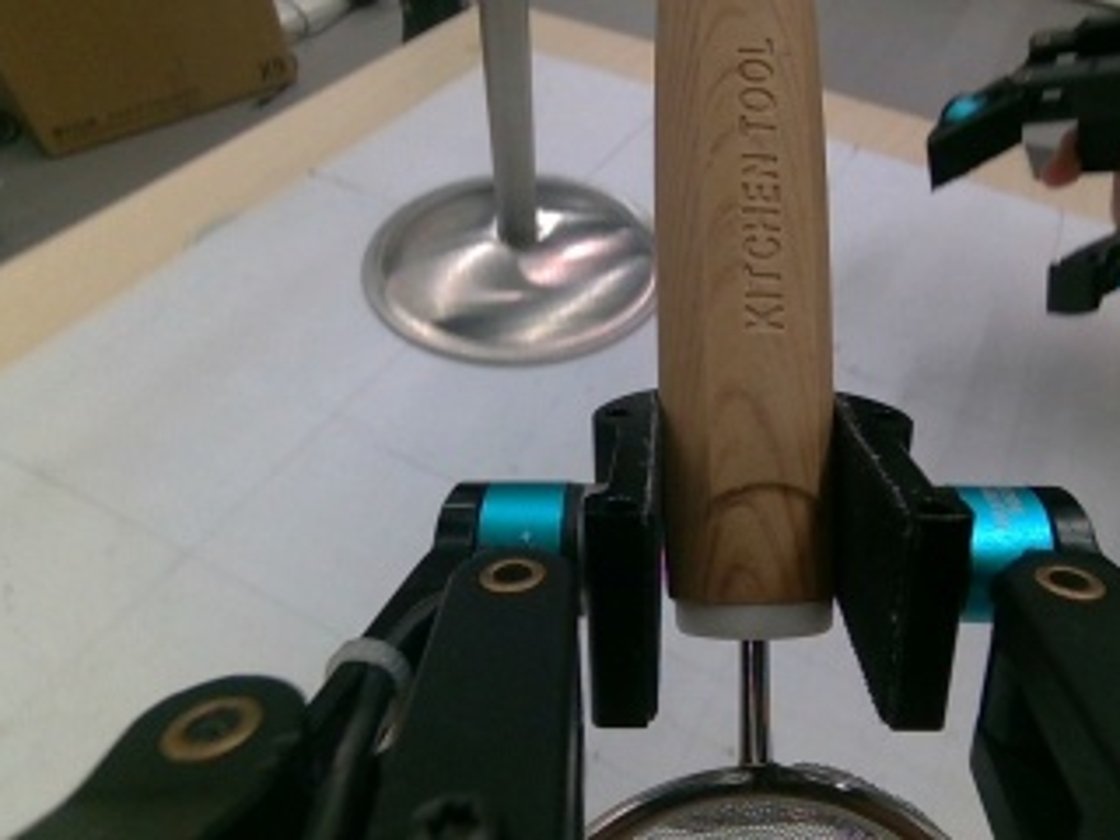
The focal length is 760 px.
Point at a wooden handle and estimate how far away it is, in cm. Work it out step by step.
Position in the image: (740, 131)
Edges: (658, 319), (826, 316)
Apparent span = √((826 - 658)² + (319 - 316)²) = 168 px
True span ≈ 2.0 cm
Depth = focal length × true span / apparent span = 760 × 2.0 / 168 = 9.0 cm
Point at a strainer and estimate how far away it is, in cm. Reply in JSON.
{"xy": [761, 799], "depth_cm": 8.5}
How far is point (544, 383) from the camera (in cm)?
32.3
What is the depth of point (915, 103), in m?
1.881
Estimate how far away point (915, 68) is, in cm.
202.4
